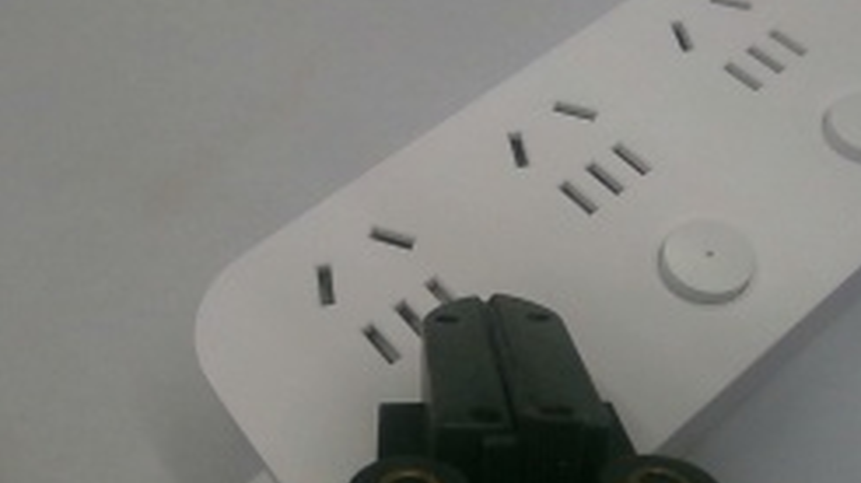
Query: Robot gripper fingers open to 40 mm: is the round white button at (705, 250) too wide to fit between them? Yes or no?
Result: No.
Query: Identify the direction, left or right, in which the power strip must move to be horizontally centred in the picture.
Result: Left.
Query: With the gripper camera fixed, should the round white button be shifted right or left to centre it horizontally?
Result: Left.
